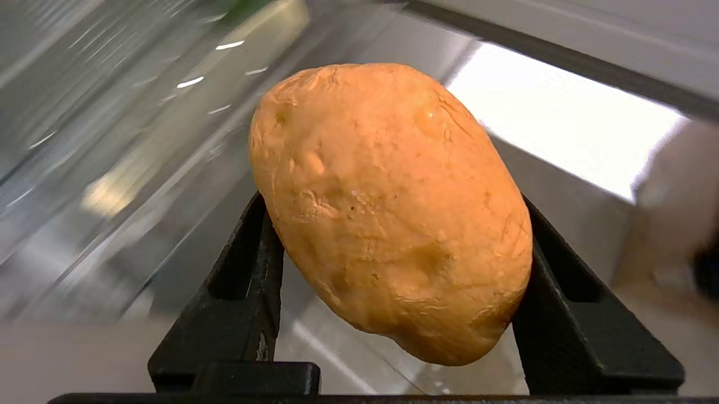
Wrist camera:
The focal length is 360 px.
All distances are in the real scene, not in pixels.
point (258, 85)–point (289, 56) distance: 7.3 centimetres
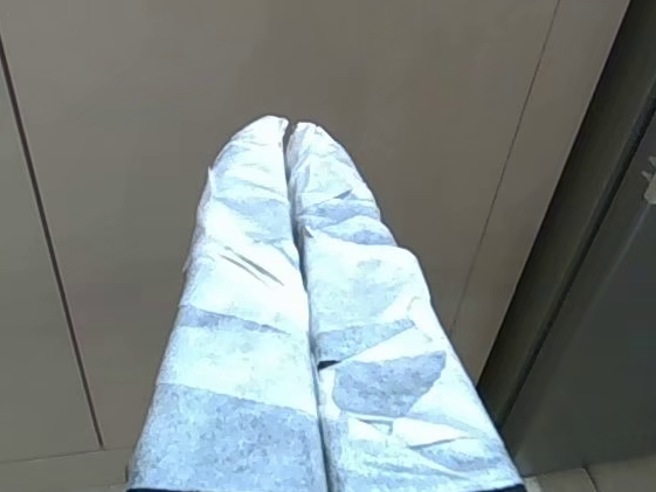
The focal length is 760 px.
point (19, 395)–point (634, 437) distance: 81.9 centimetres
